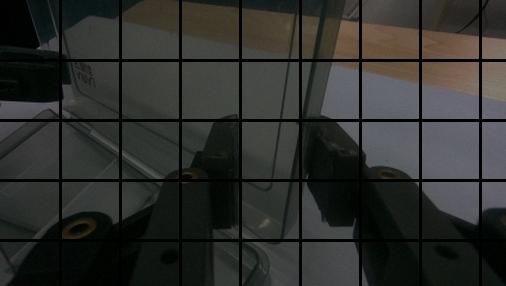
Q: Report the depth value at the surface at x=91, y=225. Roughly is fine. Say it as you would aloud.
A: Fifty-nine millimetres.
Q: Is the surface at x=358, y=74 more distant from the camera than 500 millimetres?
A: No.
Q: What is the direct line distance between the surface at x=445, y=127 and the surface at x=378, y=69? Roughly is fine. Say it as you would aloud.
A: Ninety-three millimetres.
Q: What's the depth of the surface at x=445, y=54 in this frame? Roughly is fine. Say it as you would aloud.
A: Two hundred twenty-four millimetres.
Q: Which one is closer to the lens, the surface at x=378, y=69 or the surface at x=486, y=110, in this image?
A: The surface at x=486, y=110.
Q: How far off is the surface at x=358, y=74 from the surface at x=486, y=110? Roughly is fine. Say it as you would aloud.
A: Eighty-two millimetres.
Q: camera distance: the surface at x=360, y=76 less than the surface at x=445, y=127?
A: No.
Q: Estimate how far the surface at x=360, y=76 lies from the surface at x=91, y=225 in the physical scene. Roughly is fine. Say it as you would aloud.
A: One hundred ninety-eight millimetres.
